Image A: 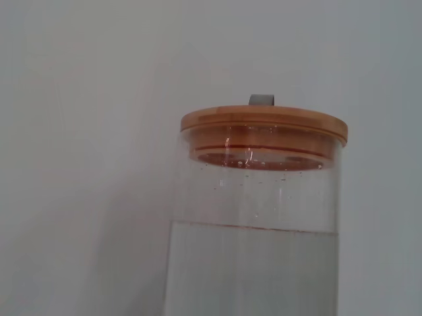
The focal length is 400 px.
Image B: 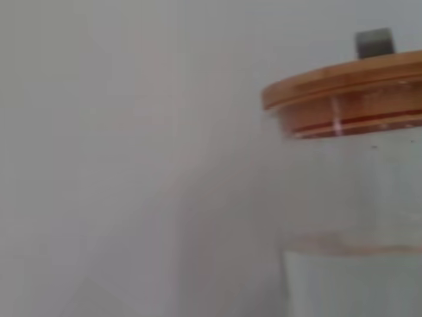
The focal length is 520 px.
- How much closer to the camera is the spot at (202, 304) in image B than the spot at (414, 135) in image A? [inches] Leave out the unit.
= 4.0
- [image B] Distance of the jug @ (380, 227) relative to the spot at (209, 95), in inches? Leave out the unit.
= 7.3
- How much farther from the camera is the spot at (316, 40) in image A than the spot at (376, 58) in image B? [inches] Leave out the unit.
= 9.3
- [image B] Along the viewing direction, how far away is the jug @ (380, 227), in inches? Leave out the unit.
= 11.5
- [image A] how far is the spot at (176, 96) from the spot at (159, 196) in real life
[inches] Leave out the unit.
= 4.6
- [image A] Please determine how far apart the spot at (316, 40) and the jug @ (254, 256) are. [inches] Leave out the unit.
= 12.9
